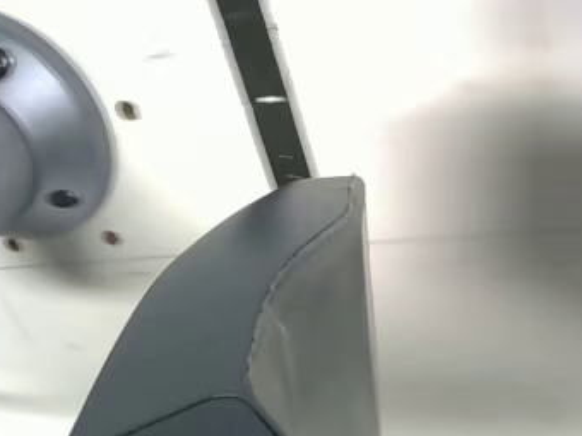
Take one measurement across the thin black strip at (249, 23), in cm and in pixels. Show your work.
Actual span ≈ 1.7 cm
Edge pixels: (223, 31), (264, 19)
Apparent span = √((264 - 223)² + (31 - 19)²) = 43 px
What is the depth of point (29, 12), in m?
0.261
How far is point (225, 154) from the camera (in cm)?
27.9
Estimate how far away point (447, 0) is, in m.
0.227
